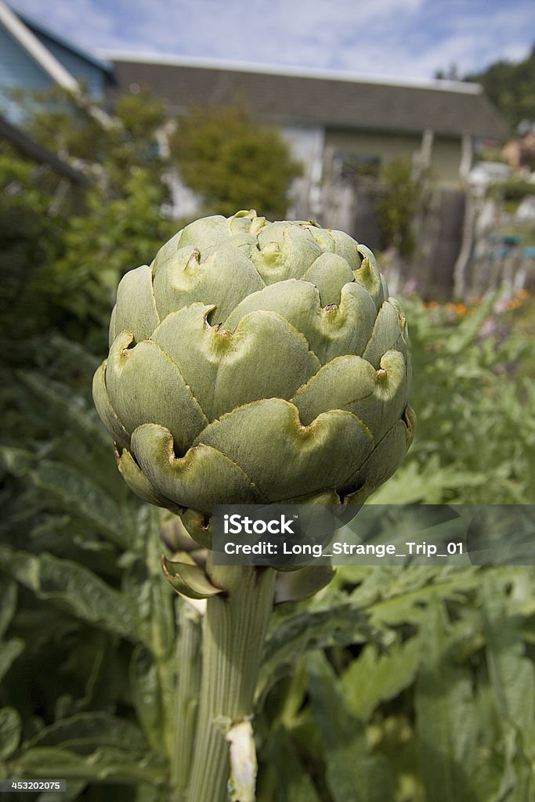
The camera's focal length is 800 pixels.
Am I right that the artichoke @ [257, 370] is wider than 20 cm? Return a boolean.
False
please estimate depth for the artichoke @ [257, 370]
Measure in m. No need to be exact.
0.27
